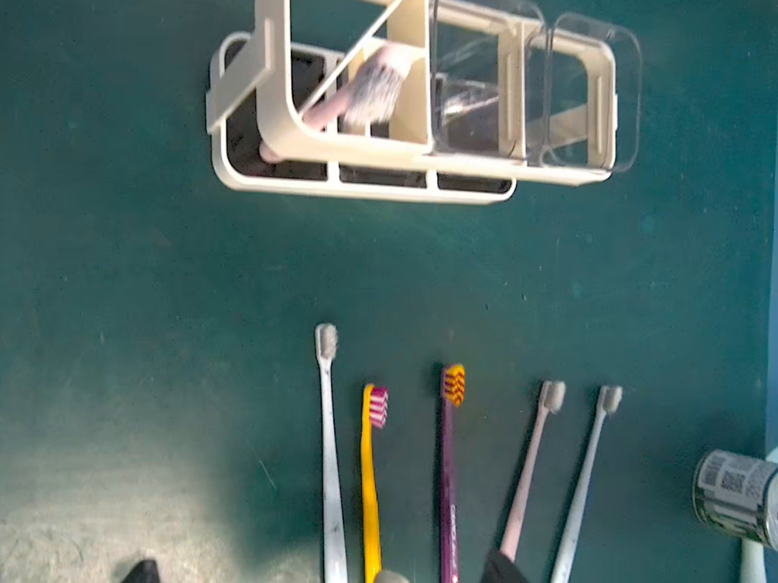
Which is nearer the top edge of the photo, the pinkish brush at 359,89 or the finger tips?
the pinkish brush at 359,89
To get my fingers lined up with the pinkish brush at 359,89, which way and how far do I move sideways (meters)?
right 0.017
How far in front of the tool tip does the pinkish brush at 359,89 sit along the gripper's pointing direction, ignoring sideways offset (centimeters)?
16.9
